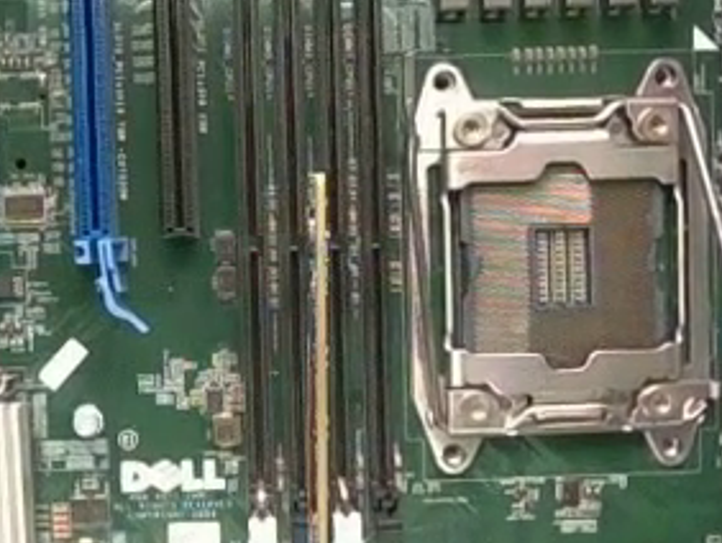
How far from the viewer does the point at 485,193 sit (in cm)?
25.7

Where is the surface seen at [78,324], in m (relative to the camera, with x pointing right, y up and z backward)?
(-0.071, -0.013, -0.249)

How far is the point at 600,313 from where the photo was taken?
0.261 metres

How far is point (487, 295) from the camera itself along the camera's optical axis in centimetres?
25.7

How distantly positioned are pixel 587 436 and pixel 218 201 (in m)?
0.111

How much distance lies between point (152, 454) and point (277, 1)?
0.118 m

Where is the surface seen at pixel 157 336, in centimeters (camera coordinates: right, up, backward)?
(-5.2, -1.7, -25.1)

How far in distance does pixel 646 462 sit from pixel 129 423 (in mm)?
132

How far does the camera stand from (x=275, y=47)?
25.1cm

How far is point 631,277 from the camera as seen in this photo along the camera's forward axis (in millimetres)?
261

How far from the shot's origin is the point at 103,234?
0.784 feet

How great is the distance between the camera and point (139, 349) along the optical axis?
0.823 ft

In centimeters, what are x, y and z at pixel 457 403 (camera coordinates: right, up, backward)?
(2.3, -3.3, -25.5)

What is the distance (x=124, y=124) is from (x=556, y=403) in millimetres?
129

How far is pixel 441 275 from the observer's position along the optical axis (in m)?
0.257

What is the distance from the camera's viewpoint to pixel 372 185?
254 millimetres

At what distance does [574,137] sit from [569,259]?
3.1cm
